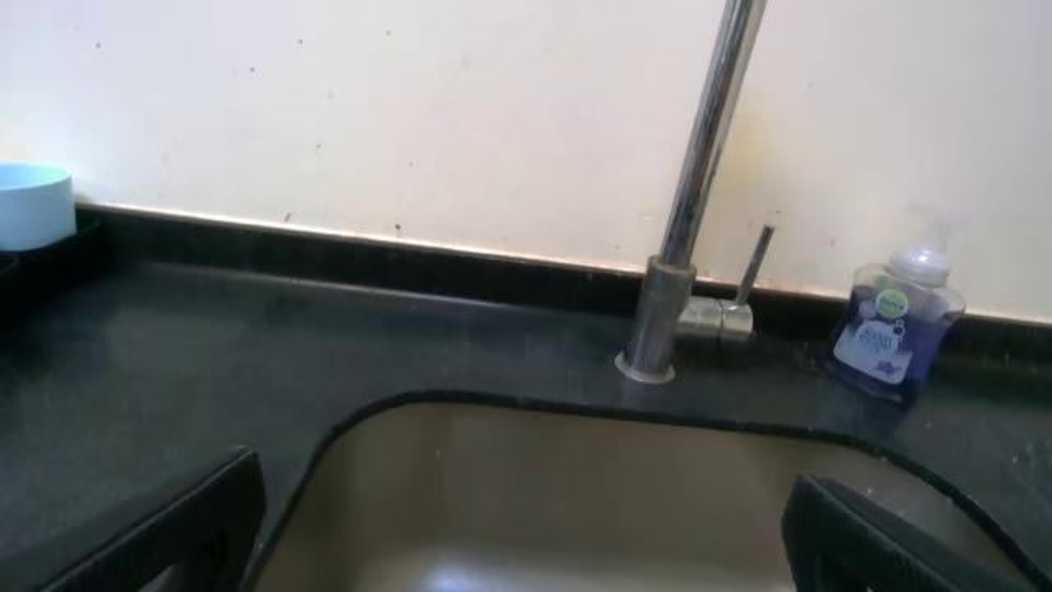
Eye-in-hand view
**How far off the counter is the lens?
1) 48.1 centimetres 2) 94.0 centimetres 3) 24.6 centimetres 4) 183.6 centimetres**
3

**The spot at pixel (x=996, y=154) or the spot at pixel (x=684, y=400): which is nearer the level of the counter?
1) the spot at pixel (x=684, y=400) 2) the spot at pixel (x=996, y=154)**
1

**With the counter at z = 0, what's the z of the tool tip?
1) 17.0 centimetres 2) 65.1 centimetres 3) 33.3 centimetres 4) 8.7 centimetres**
1

